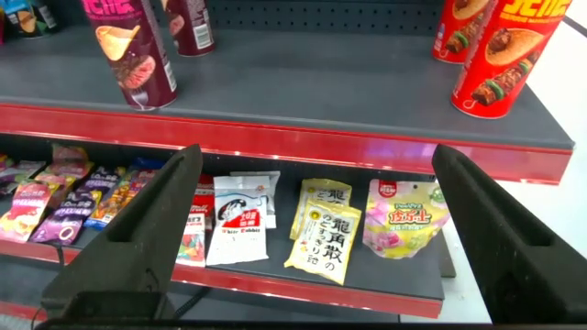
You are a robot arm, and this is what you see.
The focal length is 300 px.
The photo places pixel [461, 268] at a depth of 1285 mm.
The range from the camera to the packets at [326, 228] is 728 mm.
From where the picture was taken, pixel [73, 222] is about 763 mm away.
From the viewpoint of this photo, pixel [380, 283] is 657 mm away.
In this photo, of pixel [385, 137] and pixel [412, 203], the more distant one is pixel [412, 203].
